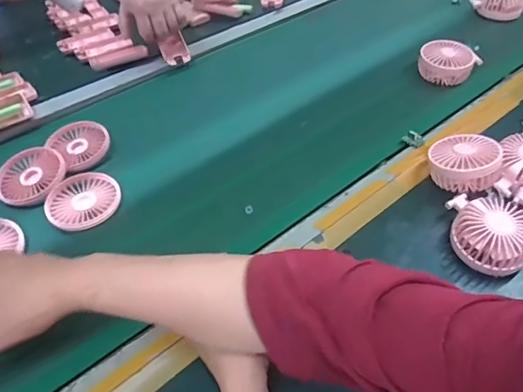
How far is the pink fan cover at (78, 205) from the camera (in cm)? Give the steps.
Endpoints: (44, 201), (121, 201)
Actual size ~ 9.8 cm
Apparent size = 121 - 44 = 77 px
Focal length ~ 470 px
Distance = focal length * actual size / apparent size = 470 * 9.8 / 77 = 59.8 cm
